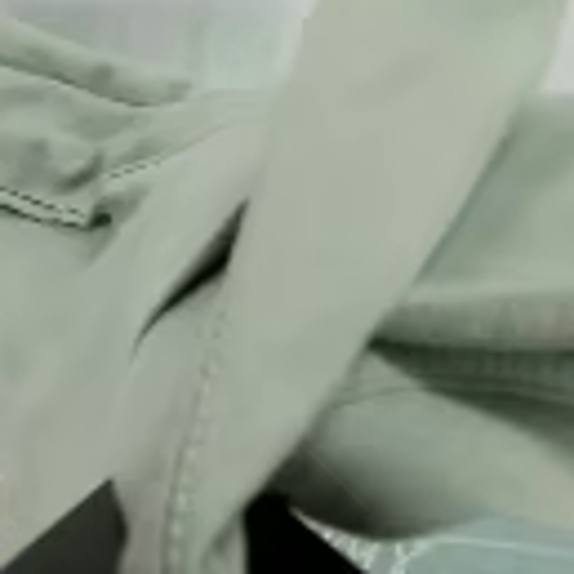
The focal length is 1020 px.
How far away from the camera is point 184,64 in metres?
0.424

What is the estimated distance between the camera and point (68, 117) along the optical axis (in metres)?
0.412

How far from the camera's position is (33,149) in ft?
1.330

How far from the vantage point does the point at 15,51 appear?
42.4cm

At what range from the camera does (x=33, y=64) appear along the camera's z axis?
0.423m

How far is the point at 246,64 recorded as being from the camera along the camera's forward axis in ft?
1.379

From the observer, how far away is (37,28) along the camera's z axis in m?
0.431

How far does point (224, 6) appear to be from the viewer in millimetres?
420

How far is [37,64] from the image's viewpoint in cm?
42.2
